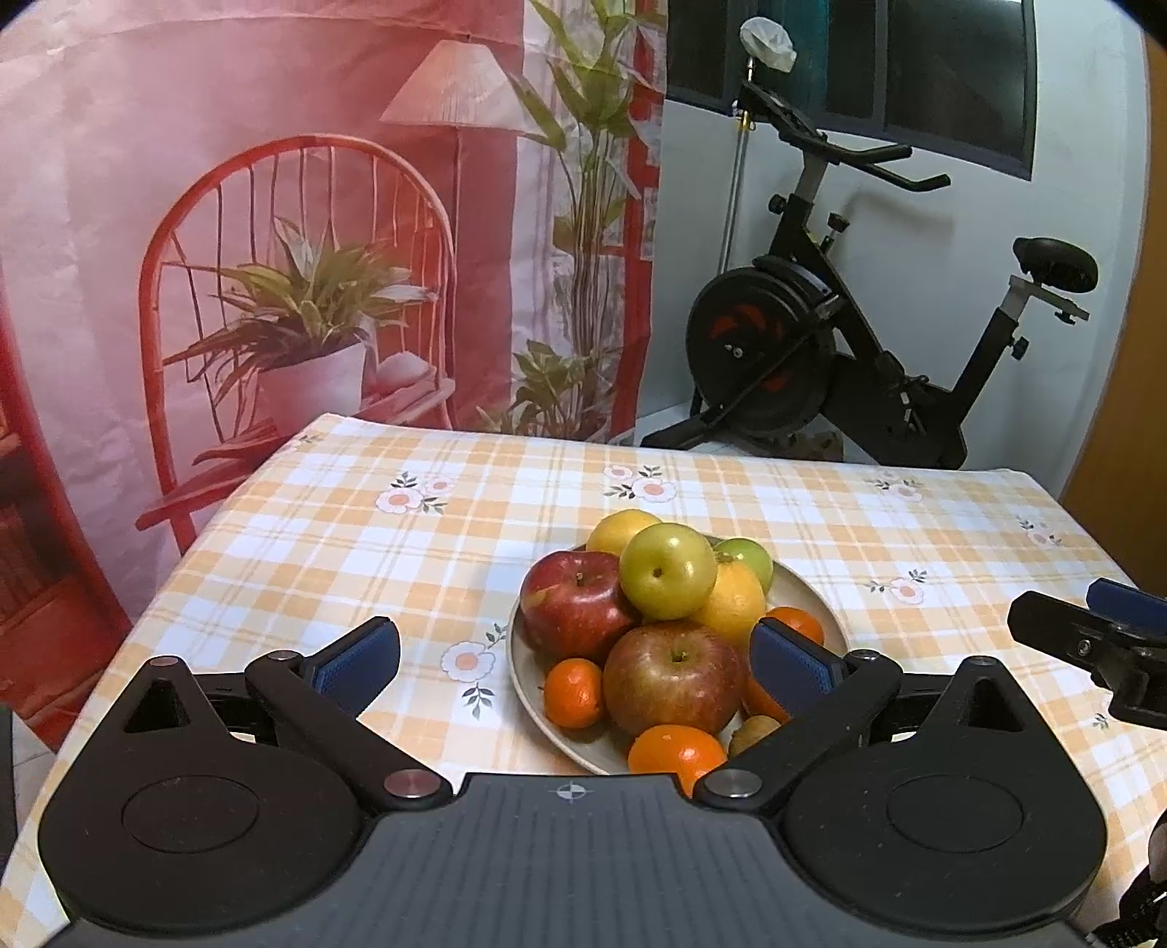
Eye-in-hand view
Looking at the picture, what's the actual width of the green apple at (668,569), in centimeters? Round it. 5 cm
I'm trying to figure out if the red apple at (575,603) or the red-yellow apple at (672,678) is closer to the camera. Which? the red-yellow apple
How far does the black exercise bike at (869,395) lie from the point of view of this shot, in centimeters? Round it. 117 cm
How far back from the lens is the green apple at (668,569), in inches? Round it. 10 in
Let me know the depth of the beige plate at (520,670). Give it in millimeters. 269 mm
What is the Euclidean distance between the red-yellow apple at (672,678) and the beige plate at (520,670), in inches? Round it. 3 in
